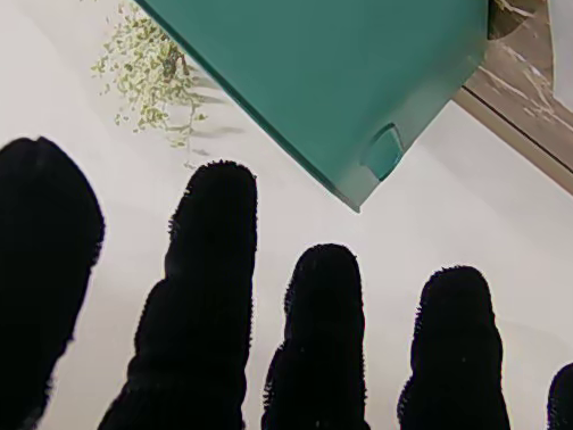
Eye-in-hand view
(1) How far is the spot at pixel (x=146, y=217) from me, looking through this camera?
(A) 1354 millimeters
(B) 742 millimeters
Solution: (B) 742 millimeters
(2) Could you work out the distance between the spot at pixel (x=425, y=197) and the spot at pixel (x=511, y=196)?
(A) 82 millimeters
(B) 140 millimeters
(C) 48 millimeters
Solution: (A) 82 millimeters
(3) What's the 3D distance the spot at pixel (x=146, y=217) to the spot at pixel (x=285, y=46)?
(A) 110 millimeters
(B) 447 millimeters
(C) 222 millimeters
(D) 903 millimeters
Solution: (B) 447 millimeters
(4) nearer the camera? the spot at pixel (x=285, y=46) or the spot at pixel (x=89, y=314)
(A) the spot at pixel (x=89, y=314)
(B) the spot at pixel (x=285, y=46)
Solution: (B) the spot at pixel (x=285, y=46)
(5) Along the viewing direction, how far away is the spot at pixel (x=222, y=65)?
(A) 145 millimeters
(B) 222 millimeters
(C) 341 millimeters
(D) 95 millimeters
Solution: (C) 341 millimeters
